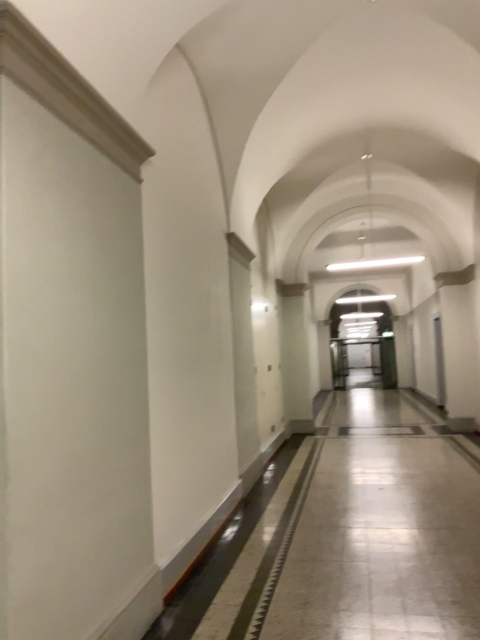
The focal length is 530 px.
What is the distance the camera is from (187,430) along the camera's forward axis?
422 cm

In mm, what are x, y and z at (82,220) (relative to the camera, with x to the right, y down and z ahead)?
(-806, -479, 2744)

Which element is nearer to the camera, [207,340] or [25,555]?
[25,555]

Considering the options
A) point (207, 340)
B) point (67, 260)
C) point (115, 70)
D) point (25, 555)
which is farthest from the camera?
point (207, 340)

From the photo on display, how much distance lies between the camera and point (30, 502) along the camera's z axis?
87.4 inches

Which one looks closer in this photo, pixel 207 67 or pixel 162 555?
pixel 162 555

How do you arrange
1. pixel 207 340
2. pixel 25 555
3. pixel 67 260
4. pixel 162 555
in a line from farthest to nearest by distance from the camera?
pixel 207 340 → pixel 162 555 → pixel 67 260 → pixel 25 555

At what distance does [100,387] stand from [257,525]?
8.61ft

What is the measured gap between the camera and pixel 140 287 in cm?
356

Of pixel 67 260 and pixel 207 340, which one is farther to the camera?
pixel 207 340

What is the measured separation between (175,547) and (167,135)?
316 cm

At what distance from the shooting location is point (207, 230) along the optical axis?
4.66 metres

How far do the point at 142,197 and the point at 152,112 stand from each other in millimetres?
752

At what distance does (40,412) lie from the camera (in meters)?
2.28

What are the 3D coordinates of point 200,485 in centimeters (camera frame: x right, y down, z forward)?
(-32, 141, 436)

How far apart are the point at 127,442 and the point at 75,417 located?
72cm

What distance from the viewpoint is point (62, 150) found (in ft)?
8.65

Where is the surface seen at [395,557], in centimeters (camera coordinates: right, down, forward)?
(117, 183, 399)

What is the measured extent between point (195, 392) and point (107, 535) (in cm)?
168

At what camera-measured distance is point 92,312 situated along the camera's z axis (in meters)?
2.78

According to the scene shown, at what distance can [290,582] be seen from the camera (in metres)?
3.58

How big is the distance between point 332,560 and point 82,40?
380 centimetres

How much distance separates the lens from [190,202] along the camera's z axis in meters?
4.68
